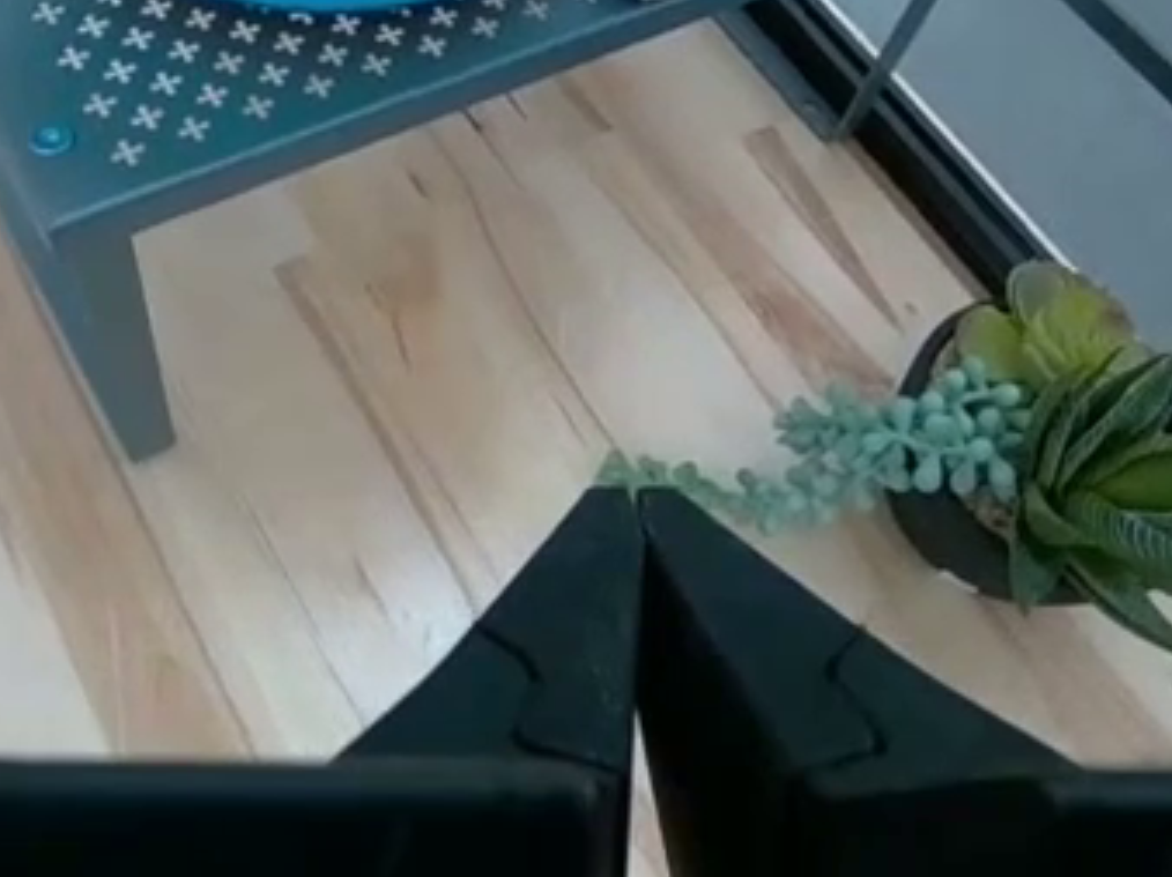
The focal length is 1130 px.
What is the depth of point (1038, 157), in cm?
175.8
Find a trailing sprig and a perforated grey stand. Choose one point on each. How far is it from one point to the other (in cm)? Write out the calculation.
Trailing sprig: pixel (931, 441), depth ≈ 32.9 cm
Perforated grey stand: pixel (161, 95), depth ≈ 26.6 cm
Offset in the image plane ≈ 22.2 cm
Depth offset = 32.9 - 26.6 = 6.3 cm
Distance = √(offset in the image plane² + depth offset²) = √(22.2² + 6.3²) = 23.1 cm
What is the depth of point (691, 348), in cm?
41.9
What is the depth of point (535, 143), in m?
0.46
